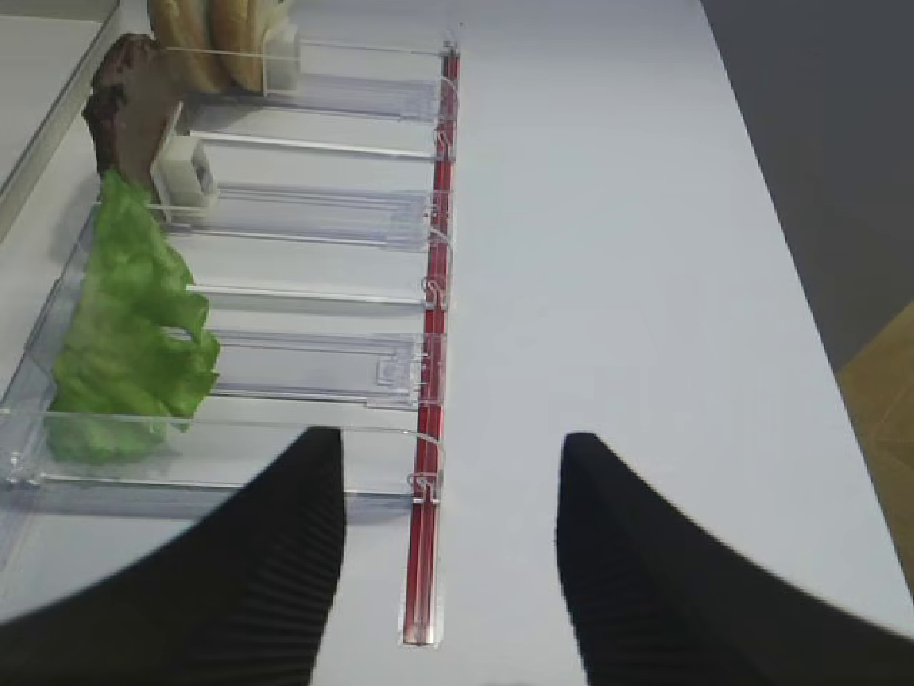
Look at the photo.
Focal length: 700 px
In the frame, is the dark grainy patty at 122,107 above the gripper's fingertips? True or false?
true
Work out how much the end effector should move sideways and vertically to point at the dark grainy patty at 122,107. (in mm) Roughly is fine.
left by 147 mm, up by 42 mm
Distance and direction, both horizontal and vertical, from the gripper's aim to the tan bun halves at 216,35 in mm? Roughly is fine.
left by 135 mm, up by 72 mm
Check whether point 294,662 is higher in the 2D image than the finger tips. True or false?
false
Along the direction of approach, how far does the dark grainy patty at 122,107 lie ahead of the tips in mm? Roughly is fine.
about 219 mm
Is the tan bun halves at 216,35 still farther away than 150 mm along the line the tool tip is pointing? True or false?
true
